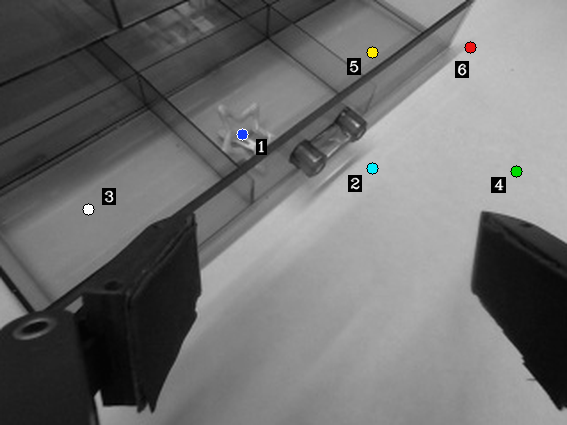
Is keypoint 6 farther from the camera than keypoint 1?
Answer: Yes.
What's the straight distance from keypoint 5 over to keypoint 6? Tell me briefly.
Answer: roughly 5.9 cm
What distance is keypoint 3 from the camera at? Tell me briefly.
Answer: It's 14.6 cm away.
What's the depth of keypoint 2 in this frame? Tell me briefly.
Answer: Roughly 16.5 cm.
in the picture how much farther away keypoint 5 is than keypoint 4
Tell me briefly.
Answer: Something like 3.3 cm.
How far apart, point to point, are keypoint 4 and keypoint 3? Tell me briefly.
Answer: Roughly 18.0 cm.
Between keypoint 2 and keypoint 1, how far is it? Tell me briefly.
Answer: Approximately 5.8 cm.
